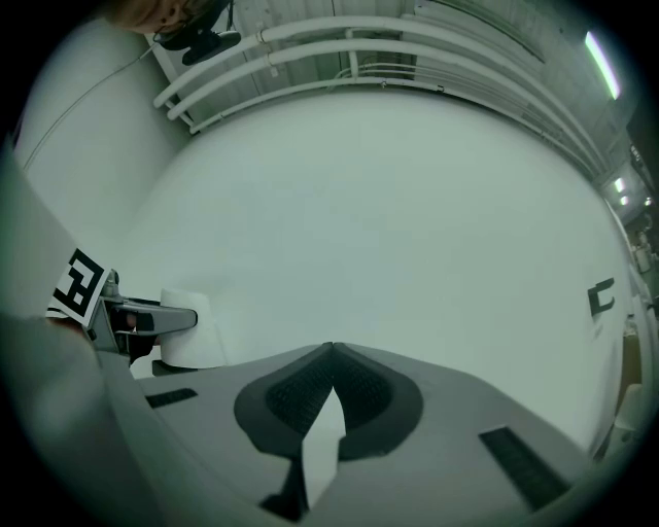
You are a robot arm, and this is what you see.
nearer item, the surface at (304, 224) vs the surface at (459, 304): The surface at (459, 304).
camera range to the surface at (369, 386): 65 mm.
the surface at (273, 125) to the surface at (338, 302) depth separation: 287 mm.
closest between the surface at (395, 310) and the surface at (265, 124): The surface at (395, 310).
